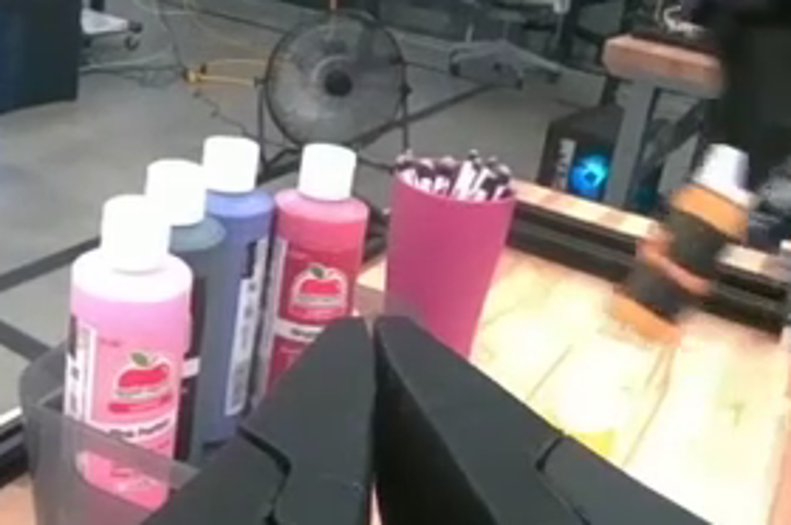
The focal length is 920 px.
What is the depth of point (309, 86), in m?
3.471
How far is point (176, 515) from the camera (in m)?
0.061
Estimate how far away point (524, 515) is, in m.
0.062
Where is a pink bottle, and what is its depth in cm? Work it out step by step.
Pixel: (317, 230)
Edge pixels: (272, 268), (357, 277)
Apparent span = √((357 − 272)² + (277 − 268)²) = 85 px
Real span ≈ 4.3 cm
Depth = focal length × real span / apparent span = 920 × 4.3 / 85 = 46.5 cm
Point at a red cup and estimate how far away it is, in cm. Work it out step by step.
Pixel: (450, 232)
Edge pixels: (389, 260), (492, 278)
Apparent span = √((492 − 389)² + (278 − 260)²) = 105 px
Real span ≈ 6.4 cm
Depth = focal length × real span / apparent span = 920 × 6.4 / 105 = 56.1 cm
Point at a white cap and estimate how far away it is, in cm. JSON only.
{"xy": [224, 159], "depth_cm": 44.1}
